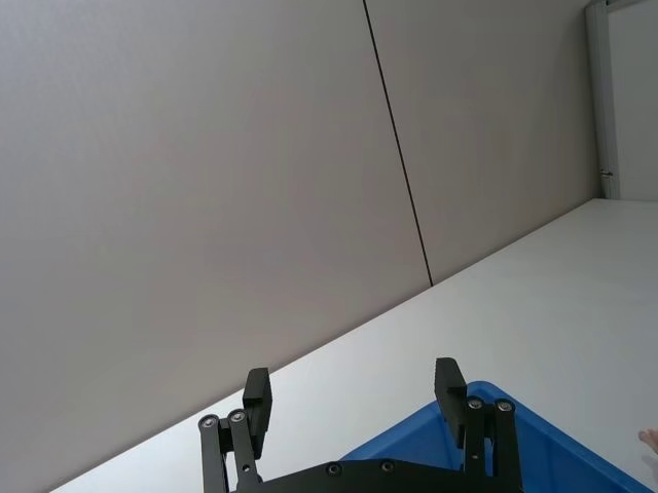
From the lens, the spot at pixel column 449, row 55 is about 23.8 in away.
The distance from the camera to the spot at pixel column 124, row 399 is 18.8 in.
From where the picture was taken, the spot at pixel column 30, row 304 is about 16.5 in away.
